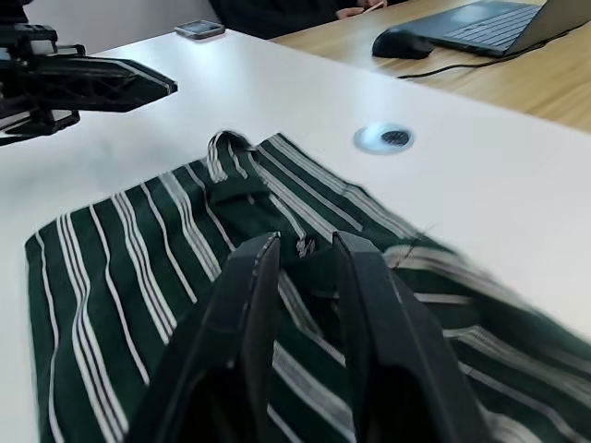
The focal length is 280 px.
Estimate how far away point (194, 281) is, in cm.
18.5
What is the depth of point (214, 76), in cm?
49.5
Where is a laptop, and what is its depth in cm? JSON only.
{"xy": [483, 28], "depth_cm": 50.2}
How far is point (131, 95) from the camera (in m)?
0.20
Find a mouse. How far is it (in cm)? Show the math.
Position in the image: (394, 43)
Endpoints: (374, 42), (433, 45)
Size in pixels = sqrt((433 - 374)**2 + (45 - 42)**2) = 59 px
Physical size ~ 9.6 cm
Distance from the camera = focal length * physical size / size in pixels = 280 * 9.6 / 59 = 45.6 cm
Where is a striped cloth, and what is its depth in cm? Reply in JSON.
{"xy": [122, 267], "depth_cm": 19.6}
